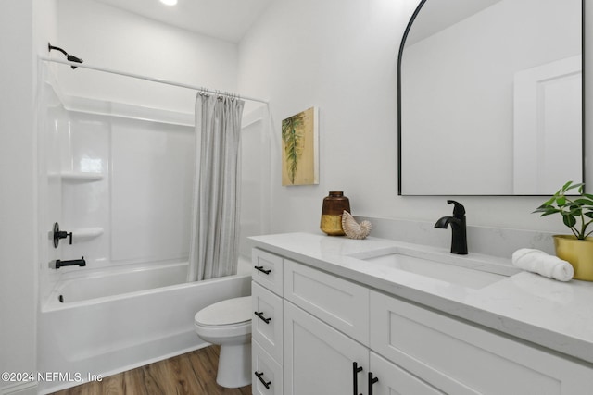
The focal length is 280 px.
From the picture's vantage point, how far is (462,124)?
1.12m

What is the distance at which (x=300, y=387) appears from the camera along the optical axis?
41.8 inches

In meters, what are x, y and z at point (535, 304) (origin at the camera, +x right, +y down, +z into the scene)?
(0.47, 0.21, 0.55)

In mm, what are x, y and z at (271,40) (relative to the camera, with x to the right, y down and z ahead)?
(-218, -1347, 2414)

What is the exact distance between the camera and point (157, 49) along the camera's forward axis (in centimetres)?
268

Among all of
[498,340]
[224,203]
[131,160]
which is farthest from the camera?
[131,160]

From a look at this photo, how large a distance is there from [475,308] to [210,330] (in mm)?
1357

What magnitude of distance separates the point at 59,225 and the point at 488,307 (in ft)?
8.83

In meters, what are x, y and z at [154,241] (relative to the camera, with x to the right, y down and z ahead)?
(-1.33, 0.42, 2.65)

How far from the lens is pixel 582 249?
708 millimetres

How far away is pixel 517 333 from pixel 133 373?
2.01 m

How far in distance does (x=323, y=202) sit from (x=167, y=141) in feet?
6.19

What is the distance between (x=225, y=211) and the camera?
6.91 feet

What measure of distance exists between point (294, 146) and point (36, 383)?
1984 millimetres

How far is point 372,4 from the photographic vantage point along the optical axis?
1.46 metres

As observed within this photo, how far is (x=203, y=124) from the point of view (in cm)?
207

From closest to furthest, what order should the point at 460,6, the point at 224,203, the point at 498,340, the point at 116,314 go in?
the point at 498,340
the point at 460,6
the point at 116,314
the point at 224,203

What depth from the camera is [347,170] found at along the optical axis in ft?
5.32

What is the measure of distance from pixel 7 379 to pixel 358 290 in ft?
6.07

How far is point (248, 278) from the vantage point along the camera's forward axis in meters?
2.15

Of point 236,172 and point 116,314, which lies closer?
point 116,314

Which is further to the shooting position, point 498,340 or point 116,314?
point 116,314

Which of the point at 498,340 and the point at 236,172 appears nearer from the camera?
the point at 498,340
